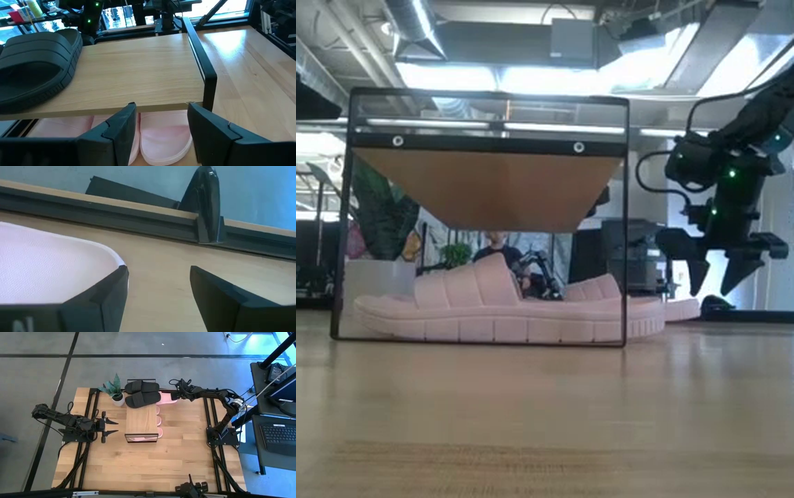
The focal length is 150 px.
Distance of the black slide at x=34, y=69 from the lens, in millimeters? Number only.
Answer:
230
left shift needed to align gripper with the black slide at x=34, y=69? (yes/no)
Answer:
Yes
